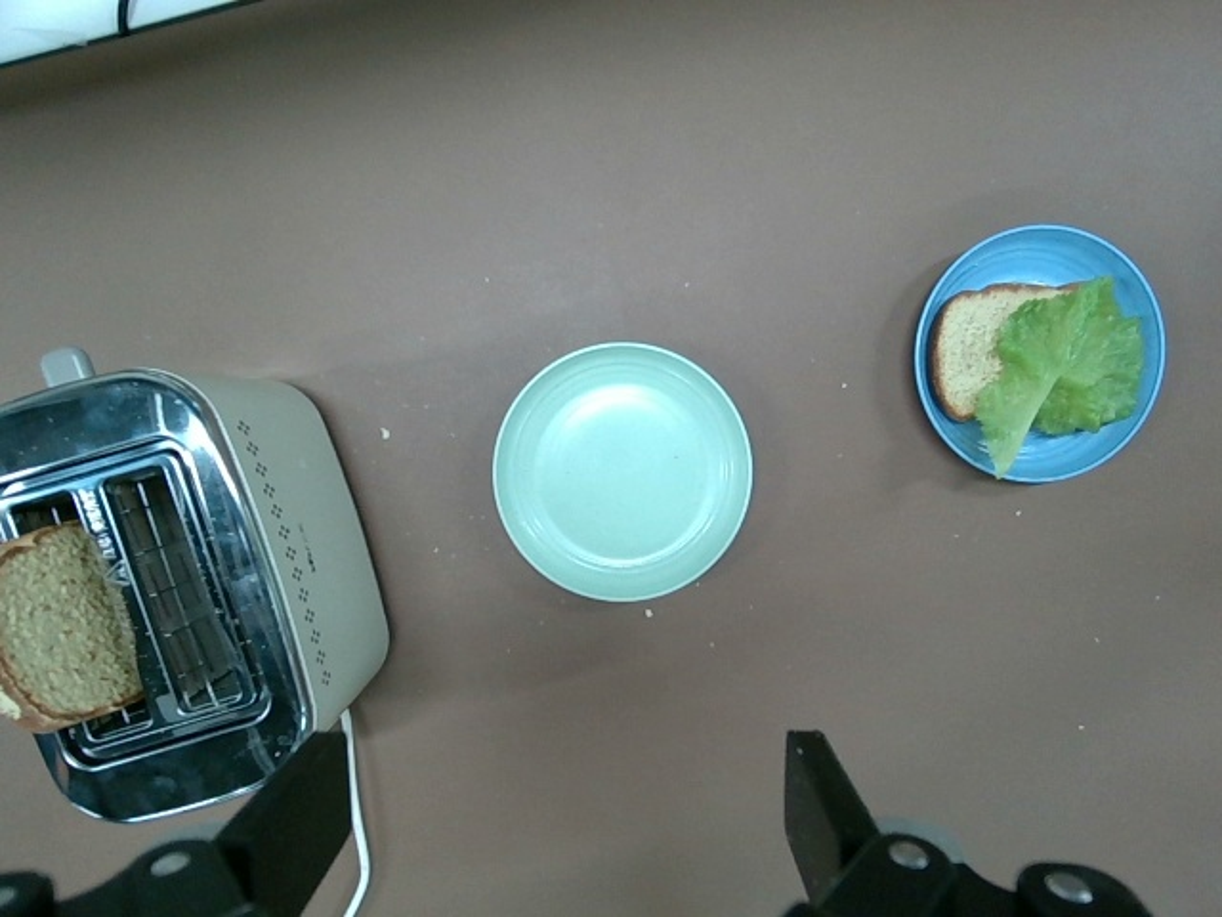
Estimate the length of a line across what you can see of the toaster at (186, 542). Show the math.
Actual size ≈ 24.5 cm
Edge pixels: (156, 369), (232, 796)
Size in pixels = √((232 - 156)² + (796 - 369)²) = 434 px
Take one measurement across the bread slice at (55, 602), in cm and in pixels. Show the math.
Actual size ≈ 10.7 cm
Edge pixels: (44, 527), (75, 723)
Size in pixels = √((75 - 44)² + (723 - 527)²) = 198 px
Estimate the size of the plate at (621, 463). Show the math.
Actual size ≈ 20.0 cm
Edge pixels: (622, 342), (622, 600)
Size in pixels = 600 - 342 = 258 px
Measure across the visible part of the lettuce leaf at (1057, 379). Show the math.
Actual size ≈ 10.4 cm
Edge pixels: (1023, 307), (1081, 429)
Size in pixels = √((1081 - 1023)² + (429 - 307)²) = 135 px
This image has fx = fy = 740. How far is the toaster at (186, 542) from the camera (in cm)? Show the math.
Depth = focal length × actual size / size in pixels = 740 × 24.5 / 434 = 41.8 cm
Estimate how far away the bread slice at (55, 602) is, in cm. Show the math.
Depth = focal length × actual size / size in pixels = 740 × 10.7 / 198 = 40.0 cm
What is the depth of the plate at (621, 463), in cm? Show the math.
Depth = focal length × actual size / size in pixels = 740 × 20.0 / 258 = 57.4 cm
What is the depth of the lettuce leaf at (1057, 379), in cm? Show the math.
Depth = focal length × actual size / size in pixels = 740 × 10.4 / 135 = 57.0 cm
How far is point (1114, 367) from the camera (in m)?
0.557
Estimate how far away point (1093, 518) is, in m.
0.605
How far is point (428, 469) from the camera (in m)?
0.589
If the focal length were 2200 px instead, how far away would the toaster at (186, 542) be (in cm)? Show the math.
Depth = focal length × actual size / size in pixels = 2200 × 24.5 / 434 = 124.2 cm
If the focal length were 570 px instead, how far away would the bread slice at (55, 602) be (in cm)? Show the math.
Depth = focal length × actual size / size in pixels = 570 × 10.7 / 198 = 30.8 cm
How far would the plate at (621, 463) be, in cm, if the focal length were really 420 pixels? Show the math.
Depth = focal length × actual size / size in pixels = 420 × 20.0 / 258 = 32.6 cm
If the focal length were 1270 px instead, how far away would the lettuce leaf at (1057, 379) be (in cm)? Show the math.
Depth = focal length × actual size / size in pixels = 1270 × 10.4 / 135 = 97.8 cm
